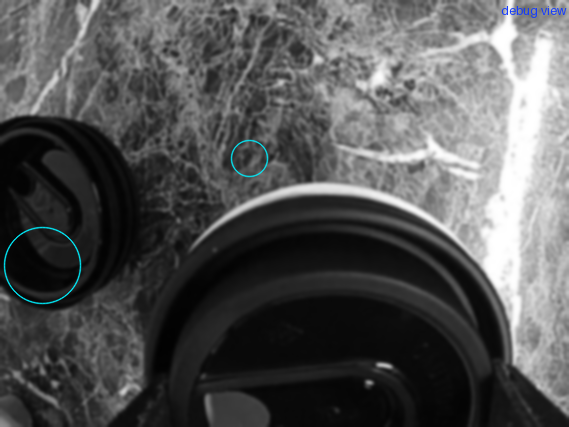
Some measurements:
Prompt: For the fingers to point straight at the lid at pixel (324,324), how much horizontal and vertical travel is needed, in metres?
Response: 0.003 left, 0.022 up

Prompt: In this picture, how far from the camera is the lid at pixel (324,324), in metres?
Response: 0.085

